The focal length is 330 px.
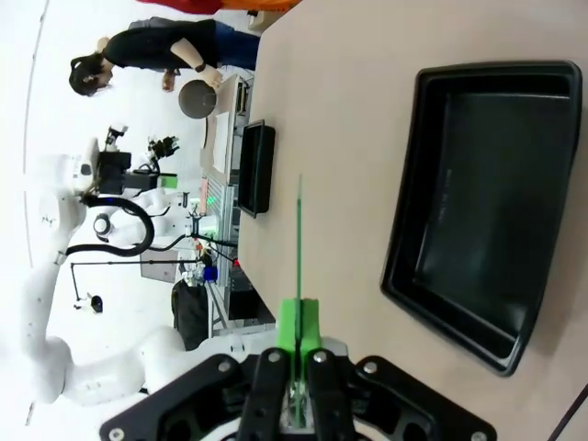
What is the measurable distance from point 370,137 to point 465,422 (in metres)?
0.31

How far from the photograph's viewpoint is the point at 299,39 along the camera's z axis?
0.51 m

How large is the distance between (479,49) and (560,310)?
0.20 meters

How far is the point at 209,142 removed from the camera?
2162 mm

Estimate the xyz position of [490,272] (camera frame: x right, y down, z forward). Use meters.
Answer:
(0.141, 0.030, 0.205)

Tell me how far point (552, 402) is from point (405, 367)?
154mm

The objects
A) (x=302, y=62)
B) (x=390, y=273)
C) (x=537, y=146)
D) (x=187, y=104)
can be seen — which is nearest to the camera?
(x=537, y=146)

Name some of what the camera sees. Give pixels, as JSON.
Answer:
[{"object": "BCB", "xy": [299, 249]}]

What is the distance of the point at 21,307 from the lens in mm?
525

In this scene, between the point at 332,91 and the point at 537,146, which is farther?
the point at 332,91

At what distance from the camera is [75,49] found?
2.34m

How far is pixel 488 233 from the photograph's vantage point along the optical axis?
208mm

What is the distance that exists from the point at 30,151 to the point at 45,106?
1.506ft

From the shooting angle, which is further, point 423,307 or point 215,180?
point 215,180

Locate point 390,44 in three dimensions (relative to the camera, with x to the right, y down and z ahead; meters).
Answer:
(0.103, -0.196, 0.299)

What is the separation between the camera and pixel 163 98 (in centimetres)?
282.0

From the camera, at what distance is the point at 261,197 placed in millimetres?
622

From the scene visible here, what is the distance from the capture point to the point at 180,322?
186.3 centimetres
